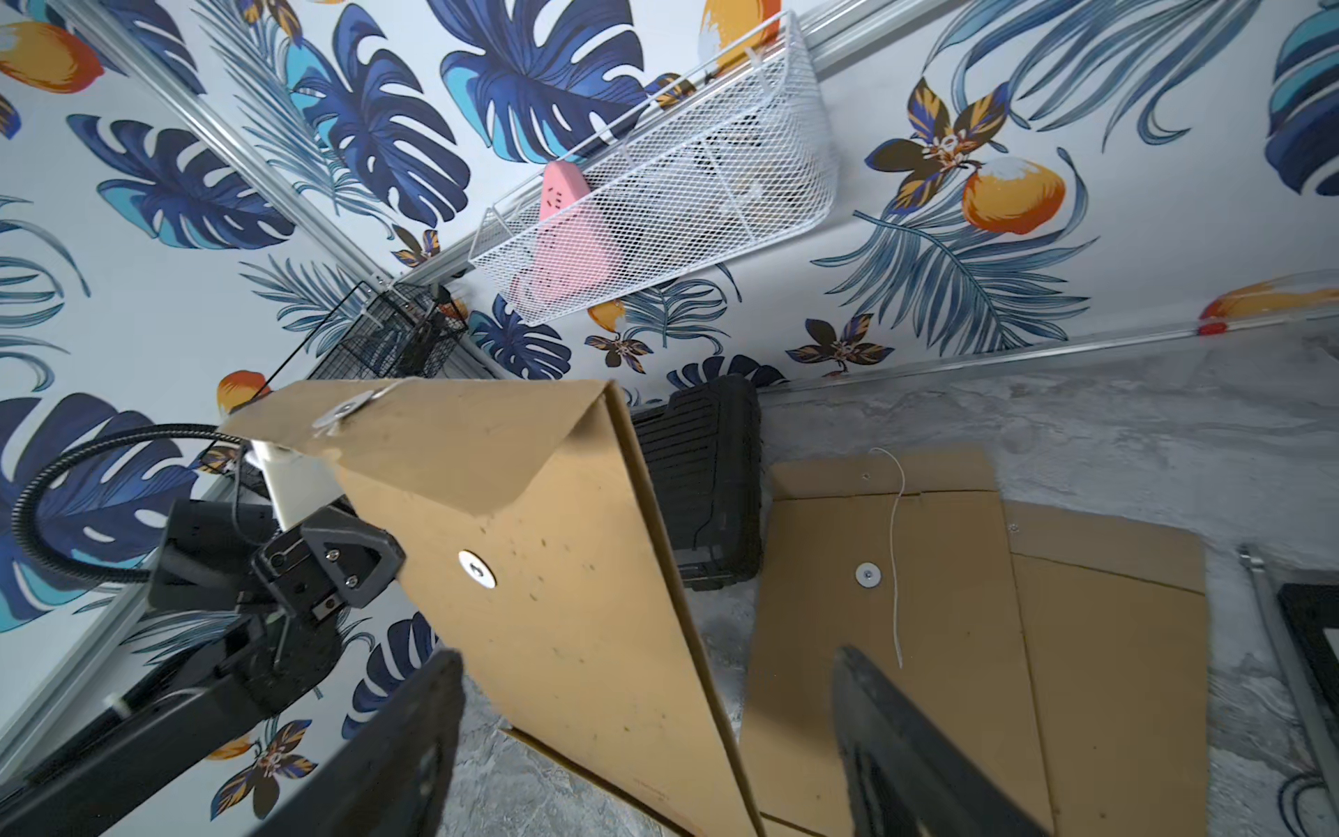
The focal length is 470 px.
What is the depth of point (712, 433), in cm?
64.0
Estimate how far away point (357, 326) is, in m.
0.789
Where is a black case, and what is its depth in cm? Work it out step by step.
Position in the image: (699, 443)
Opposite edges: (688, 389), (747, 578)
Size in pixels = √((747 − 688)² + (578 − 389)²) = 198 px
True size ≈ 27.7 cm
Depth = focal length × true size ÷ size in pixels = 470 × 27.7 ÷ 198 = 65.8 cm
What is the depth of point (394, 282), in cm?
80.6
